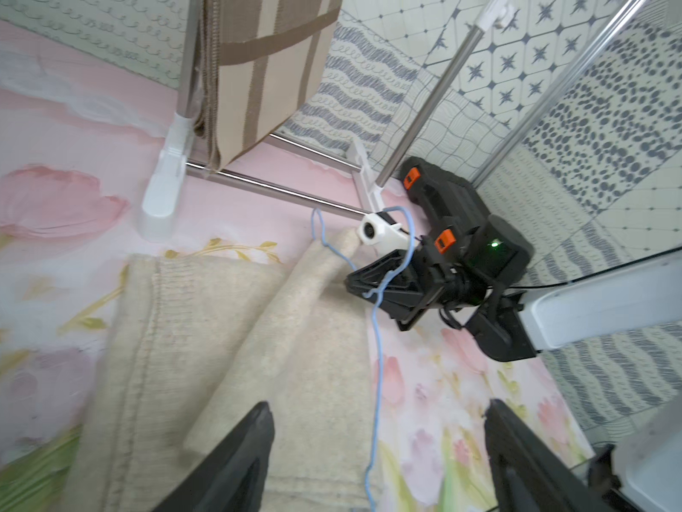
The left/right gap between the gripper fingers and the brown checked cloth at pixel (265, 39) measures 134 millimetres to the left.
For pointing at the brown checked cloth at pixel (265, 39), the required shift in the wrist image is up.
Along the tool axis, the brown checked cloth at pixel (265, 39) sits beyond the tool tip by 350 millimetres.
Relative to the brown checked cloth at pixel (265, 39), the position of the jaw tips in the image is lower.
